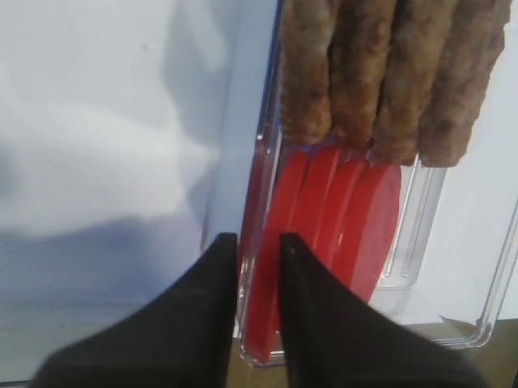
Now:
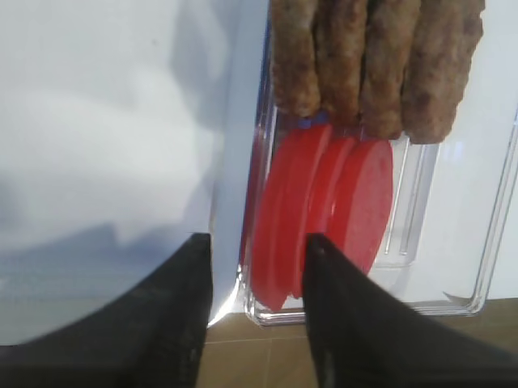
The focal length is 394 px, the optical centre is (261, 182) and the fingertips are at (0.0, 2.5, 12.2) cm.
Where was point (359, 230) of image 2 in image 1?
[366, 256]
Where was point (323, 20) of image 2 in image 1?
[341, 41]
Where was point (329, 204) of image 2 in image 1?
[338, 231]
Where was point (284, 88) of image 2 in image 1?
[293, 117]
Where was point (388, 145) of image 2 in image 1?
[398, 169]
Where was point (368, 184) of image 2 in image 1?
[377, 209]
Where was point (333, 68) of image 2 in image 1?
[349, 94]
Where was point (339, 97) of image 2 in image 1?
[352, 123]
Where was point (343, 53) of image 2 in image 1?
[362, 79]
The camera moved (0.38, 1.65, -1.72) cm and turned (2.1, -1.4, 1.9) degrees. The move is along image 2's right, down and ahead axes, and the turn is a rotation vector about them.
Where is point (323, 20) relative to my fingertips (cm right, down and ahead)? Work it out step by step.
Same point in image 1: (341, 41)
Lens distortion: small
Corrected for the turn = (341, 41) rotated by (-2.1, 1.4, -1.9) degrees = (346, 54)
Shift in y = 54 - 20 = 34 px
Pixels from centre = 54 - 182 = -128 px
Depth = (focal length * move down - pixels from centre * move ahead) / shift = (394 * 1.65 - (-128) * (-1.72)) / 34 = (650.1 - 220.16) / 34 = 429.94 / 34 = 12.6 cm
Right of the camera = (x - centre x) * depth / focal length = (323 - 261) * 12.6 / 394 = 2.0 cm
Down from the camera = (y - centre y) * depth / focal length = (20 - 182) * 12.6 / 394 = -5.2 cm
From the fingertips = (right, down, depth) - fingertips = (2.0, -5.2, 12.6) - (0.0, 2.5, 12.2) = (2.0, -7.7, 0.4) cm
Between the fingers? no
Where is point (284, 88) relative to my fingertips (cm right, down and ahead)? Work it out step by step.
Same point in image 1: (293, 117)
Lens distortion: small
Corrected for the turn = (293, 117) rotated by (-2.1, 1.4, -1.9) degrees = (301, 130)
Shift in y = 130 - 88 = 42 px
Pixels from centre = 130 - 182 = -52 px
Depth = (focal length * move down - pixels from centre * move ahead) / shift = (394 * 1.65 - (-52) * (-1.72)) / 42 = (650.1 - 89.44) / 42 = 560.66 / 42 = 13.3 cm
Right of the camera = (x - centre x) * depth / focal length = (284 - 261) * 13.3 / 394 = 0.8 cm
Down from the camera = (y - centre y) * depth / focal length = (88 - 182) * 13.3 / 394 = -3.2 cm
From the fingertips = (right, down, depth) - fingertips = (0.8, -3.2, 13.3) - (0.0, 2.5, 12.2) = (0.8, -5.7, 1.1) cm
Between the fingers? no
